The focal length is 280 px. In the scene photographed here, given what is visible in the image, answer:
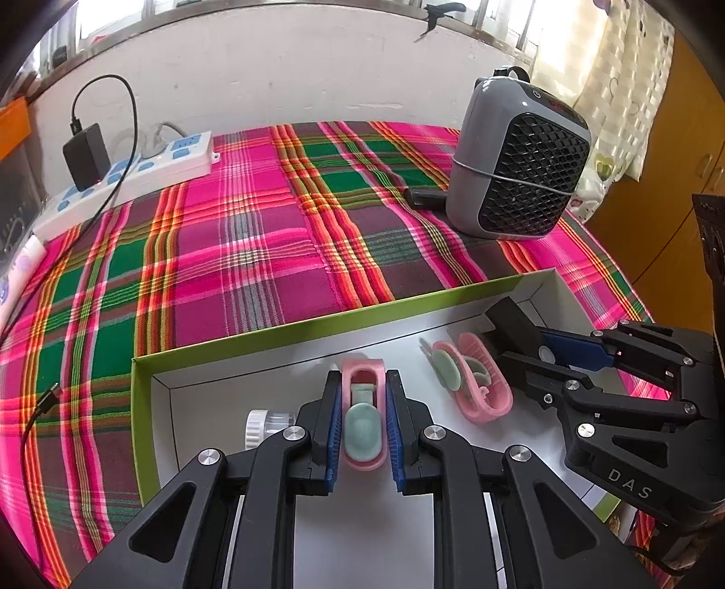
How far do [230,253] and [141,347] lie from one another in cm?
8.3

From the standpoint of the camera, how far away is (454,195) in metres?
0.185

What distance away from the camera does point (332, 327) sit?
0.116m

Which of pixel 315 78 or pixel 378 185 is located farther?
pixel 315 78

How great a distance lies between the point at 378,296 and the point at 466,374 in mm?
69

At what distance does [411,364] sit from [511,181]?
13.9cm

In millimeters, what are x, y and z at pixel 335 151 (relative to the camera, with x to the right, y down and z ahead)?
(-30, -174, 273)

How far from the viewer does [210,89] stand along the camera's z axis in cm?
26.6

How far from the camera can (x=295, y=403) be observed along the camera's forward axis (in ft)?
0.397

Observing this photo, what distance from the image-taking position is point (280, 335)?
4.26 inches

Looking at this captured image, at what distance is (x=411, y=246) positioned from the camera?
0.633 ft

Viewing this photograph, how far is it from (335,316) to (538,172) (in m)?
0.172

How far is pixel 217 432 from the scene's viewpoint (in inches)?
4.21

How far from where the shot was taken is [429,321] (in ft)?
0.468

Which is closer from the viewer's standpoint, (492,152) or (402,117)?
(492,152)

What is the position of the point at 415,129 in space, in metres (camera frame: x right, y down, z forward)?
(0.081, -0.274, 0.360)

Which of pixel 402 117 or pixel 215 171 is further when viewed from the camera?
pixel 402 117

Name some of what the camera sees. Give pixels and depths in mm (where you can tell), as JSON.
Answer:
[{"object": "grey fan heater", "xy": [517, 159], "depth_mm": 145}, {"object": "black charger", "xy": [87, 157]}, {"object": "white cap", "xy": [265, 426], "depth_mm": 93}, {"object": "round button", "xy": [546, 354], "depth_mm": 127}]
